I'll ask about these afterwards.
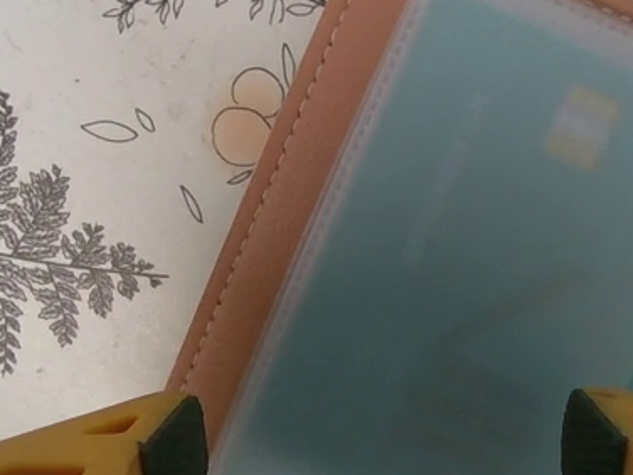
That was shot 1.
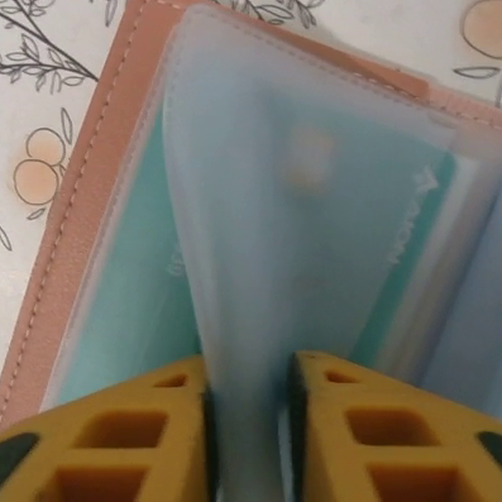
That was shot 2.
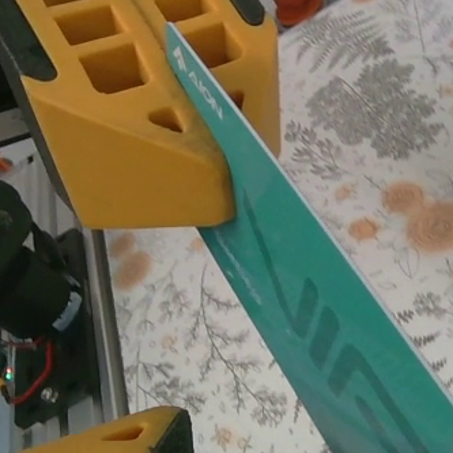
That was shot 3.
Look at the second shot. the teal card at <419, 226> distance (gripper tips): 1.6 inches
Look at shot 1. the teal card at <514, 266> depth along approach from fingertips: 0.6 inches
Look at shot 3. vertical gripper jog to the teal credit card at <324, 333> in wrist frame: up: 0.8 inches
